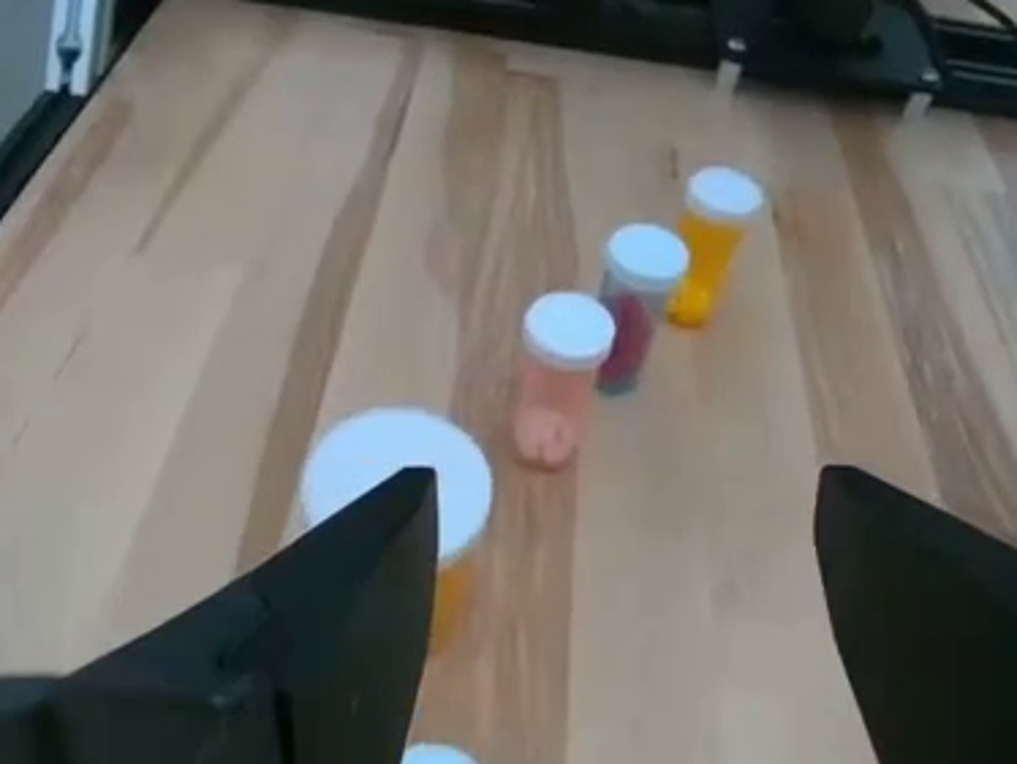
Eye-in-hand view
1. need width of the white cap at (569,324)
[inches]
about 1.0 in
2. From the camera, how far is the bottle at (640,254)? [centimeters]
about 28.6 cm
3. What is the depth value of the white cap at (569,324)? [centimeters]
about 26.0 cm
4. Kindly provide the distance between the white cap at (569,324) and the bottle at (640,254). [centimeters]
about 4.3 cm
